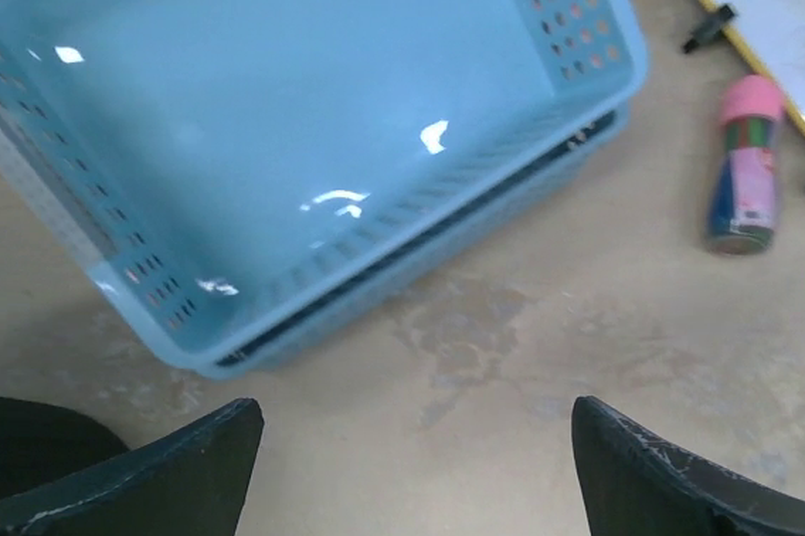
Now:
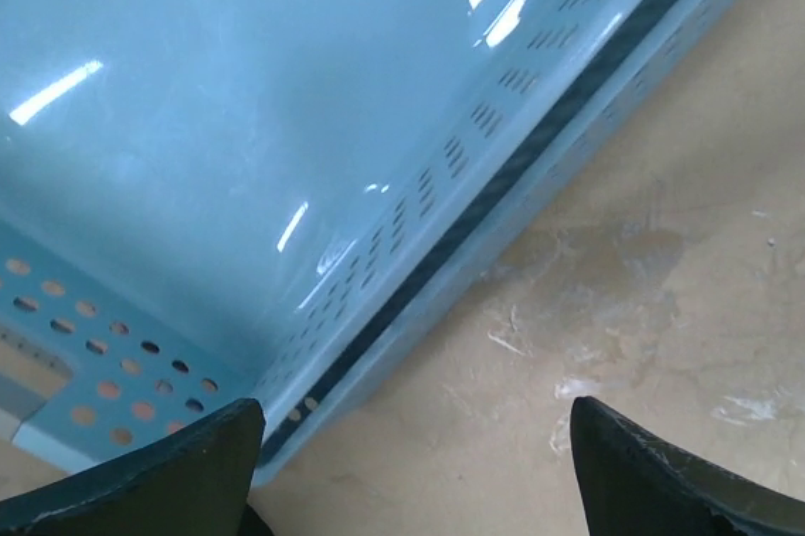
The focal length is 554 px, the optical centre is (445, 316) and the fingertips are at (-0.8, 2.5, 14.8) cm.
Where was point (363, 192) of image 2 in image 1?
[339, 214]
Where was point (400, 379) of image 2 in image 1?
[311, 356]
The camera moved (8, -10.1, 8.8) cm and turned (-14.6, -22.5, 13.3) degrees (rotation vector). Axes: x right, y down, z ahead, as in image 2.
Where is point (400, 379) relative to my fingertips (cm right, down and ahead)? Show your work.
In image 1: (311, 356)
Lens distortion: small
With the camera's turn undone = (311, 356) rotated by (14.6, 22.5, -13.3) degrees = (527, 218)
Shift in y = 218 - 379 = -161 px
Pixels from centre = 218 - 316 = -98 px
Depth = (focal length * move down - pixels from centre * move ahead) / shift = (554 * (-10.1) - (-98) * 8.8) / (-161) = (-5595.4 - (-862.4)) / (-161) = -4733 / (-161) = 29.4 cm
Right of the camera = (x - centre x) * depth / focal length = (400 - 445) * 29.4 / 554 = -2.4 cm
Down from the camera = (y - centre y) * depth / focal length = (379 - 316) * 29.4 / 554 = 3.3 cm
Offset = (right, down, depth) - fingertips = (-2.4, 3.3, 29.4) - (-0.8, 2.5, 14.8) = (-1.6, 0.8, 14.6) cm
Would the fingertips close on that exact spot? no
